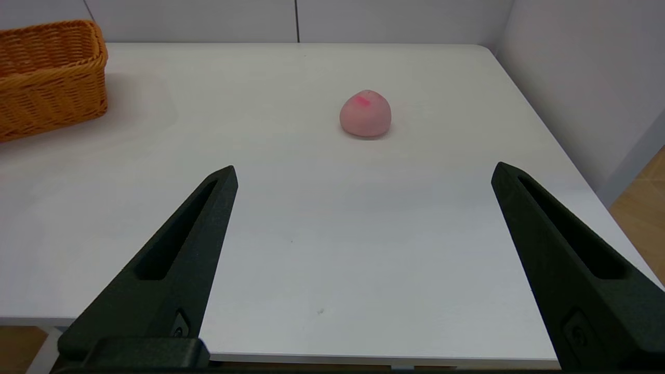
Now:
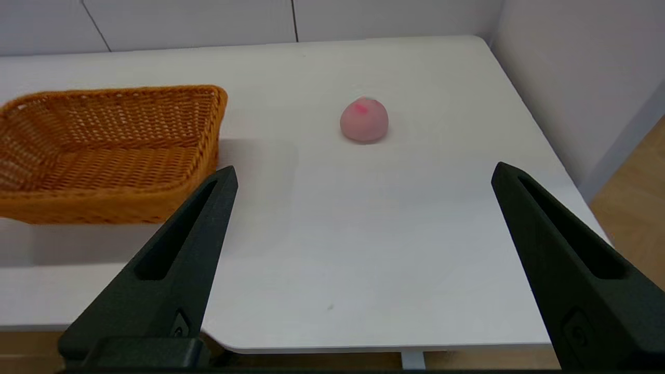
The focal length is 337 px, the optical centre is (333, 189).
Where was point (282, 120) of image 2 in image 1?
[278, 113]
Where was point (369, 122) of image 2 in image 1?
[371, 116]
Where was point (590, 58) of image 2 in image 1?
[609, 56]
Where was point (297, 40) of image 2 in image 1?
[298, 41]
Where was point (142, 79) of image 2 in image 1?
[134, 70]
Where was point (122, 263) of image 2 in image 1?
[84, 251]
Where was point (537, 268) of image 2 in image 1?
on the gripper
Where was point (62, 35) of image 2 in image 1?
hidden
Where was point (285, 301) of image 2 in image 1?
[268, 301]
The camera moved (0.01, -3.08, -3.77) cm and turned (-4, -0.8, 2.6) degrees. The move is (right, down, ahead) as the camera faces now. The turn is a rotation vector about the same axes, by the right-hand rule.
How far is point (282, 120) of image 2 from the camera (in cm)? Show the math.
In image 1: (278, 113)
Lens distortion: small
Without the rotation = (278, 113) rotated by (4, 0.8, -2.6) degrees = (278, 91)
Disparity in y = 91 - 120 = -29 px
Pixels from centre = 91 - 189 = -98 px
Depth = (focal length · move down - pixels from centre · move ahead) / disparity = (337 · (-3.08) - (-98) · (-3.77)) / (-29) = (-1037.96 - 369.46) / (-29) = -1407.42 / (-29) = 48.5 cm
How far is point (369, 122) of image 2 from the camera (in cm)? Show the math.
In image 1: (371, 116)
Lens distortion: small
Without the rotation = (371, 116) rotated by (4, 0.8, -2.6) degrees = (373, 89)
Disparity in y = 89 - 122 = -33 px
Pixels from centre = 89 - 189 = -100 px
Depth = (focal length · move down - pixels from centre · move ahead) / disparity = (337 · (-3.08) - (-100) · (-3.77)) / (-33) = (-1037.96 - 377) / (-33) = -1414.96 / (-33) = 42.9 cm
